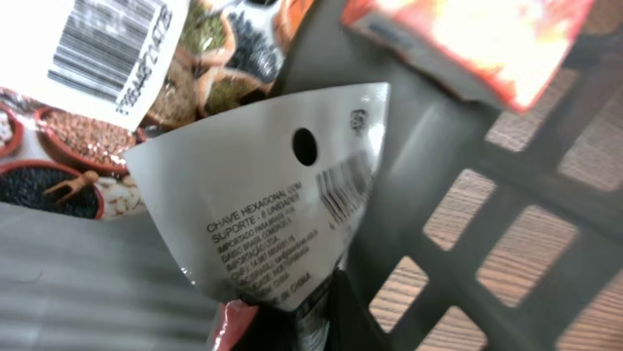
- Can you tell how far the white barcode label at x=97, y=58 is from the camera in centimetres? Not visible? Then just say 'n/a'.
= 6.1
